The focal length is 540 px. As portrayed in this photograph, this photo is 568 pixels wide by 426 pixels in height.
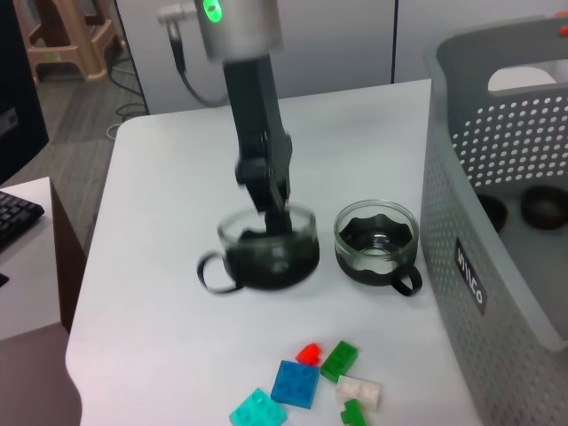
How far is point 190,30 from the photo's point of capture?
76.6 cm

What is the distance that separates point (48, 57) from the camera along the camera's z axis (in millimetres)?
2289

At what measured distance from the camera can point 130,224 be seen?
1.903 ft

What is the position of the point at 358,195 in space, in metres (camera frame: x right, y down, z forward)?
(0.074, -0.023, 0.580)

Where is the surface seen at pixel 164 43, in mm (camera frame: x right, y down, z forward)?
(-178, -248, 775)

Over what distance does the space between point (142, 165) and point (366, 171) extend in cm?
27.0

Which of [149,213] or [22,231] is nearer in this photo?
[149,213]

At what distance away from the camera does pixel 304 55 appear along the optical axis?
79.9cm

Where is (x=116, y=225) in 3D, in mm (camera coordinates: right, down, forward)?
(-185, 10, 579)

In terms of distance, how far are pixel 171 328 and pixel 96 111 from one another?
6.058 feet

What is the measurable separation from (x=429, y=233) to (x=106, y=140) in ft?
5.655

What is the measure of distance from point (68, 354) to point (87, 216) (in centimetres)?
127.8

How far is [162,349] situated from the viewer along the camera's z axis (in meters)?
0.460

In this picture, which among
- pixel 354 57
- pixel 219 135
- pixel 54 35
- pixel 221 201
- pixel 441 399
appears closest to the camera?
pixel 441 399

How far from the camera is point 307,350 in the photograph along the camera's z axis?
1.425 feet

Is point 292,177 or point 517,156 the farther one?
point 292,177

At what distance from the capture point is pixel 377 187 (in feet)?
1.924

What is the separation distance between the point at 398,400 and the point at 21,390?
24.99 inches

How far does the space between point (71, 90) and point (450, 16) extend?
1.901m

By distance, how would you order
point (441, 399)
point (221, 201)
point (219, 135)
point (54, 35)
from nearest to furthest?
point (441, 399) < point (221, 201) < point (219, 135) < point (54, 35)

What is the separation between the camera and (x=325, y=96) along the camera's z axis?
73.7 centimetres

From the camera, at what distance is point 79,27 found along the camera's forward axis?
84.80 inches

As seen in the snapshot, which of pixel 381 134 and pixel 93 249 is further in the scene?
pixel 381 134
